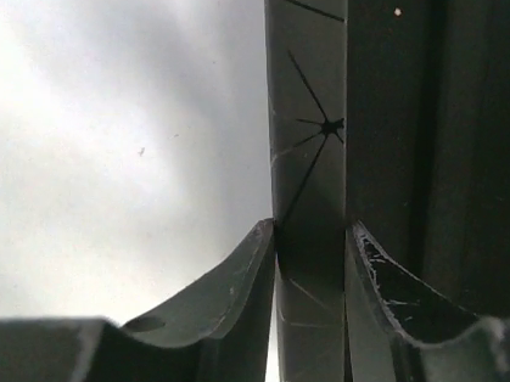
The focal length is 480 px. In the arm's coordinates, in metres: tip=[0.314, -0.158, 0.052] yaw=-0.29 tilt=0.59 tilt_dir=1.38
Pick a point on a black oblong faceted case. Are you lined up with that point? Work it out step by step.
Black oblong faceted case: at (449, 101)
Spot straight below the gripper: (313, 217)
Error right in the image ≈ 0.047 m
Error up in the image ≈ 0.031 m
Image right, in the arm's axes = (cos(yaw), sin(yaw)) = (cos(-0.29), sin(-0.29)) = (0.958, -0.286)
Image up, in the arm's axes = (-sin(yaw), cos(yaw)) = (0.286, 0.958)
Move = error right × image right + error up × image up = 0.047 × (0.958, -0.286) + 0.031 × (0.286, 0.958) = (0.054, 0.016) m
Target = tip + move = (0.314, -0.158) + (0.054, 0.016) = (0.368, -0.142) m
Length of the move = √(0.054² + 0.016²) = 0.056 m
Lined up (within 0.02 m)? 0.056 ≥ 0.02, so no
